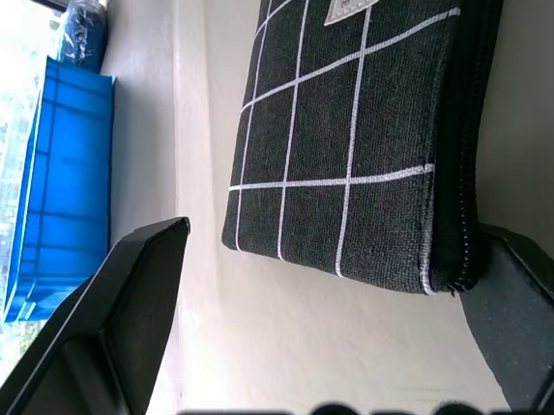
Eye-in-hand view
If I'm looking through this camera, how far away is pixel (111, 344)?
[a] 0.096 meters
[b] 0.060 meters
[b] 0.060 meters
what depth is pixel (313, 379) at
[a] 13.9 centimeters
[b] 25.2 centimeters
[a] 13.9 centimeters
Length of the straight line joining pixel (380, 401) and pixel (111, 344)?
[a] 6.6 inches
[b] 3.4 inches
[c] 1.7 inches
[b] 3.4 inches
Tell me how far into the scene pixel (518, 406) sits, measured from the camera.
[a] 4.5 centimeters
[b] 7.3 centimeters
[b] 7.3 centimeters
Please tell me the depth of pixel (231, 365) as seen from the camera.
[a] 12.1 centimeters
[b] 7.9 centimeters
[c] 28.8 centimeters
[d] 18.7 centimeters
[d] 18.7 centimeters
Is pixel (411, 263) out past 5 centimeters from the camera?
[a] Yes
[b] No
[a] Yes
